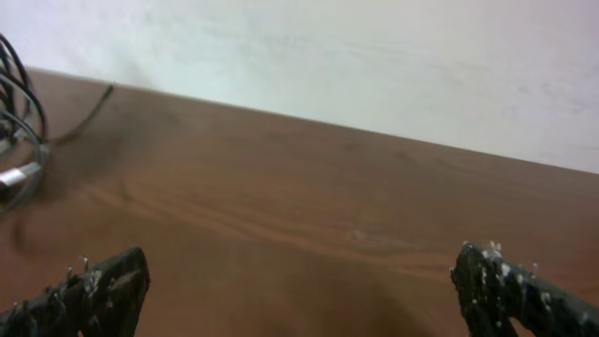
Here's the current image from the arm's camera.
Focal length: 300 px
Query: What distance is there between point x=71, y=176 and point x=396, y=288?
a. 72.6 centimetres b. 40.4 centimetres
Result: b
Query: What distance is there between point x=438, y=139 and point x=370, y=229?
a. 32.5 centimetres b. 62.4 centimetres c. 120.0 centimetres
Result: a
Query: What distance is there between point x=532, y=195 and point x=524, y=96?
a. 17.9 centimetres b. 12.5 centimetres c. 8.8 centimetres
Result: a
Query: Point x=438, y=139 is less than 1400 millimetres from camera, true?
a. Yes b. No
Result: a
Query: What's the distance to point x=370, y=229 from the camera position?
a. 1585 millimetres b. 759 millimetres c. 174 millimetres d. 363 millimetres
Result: d
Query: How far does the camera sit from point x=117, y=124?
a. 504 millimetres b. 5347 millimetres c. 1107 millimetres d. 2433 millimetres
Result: a
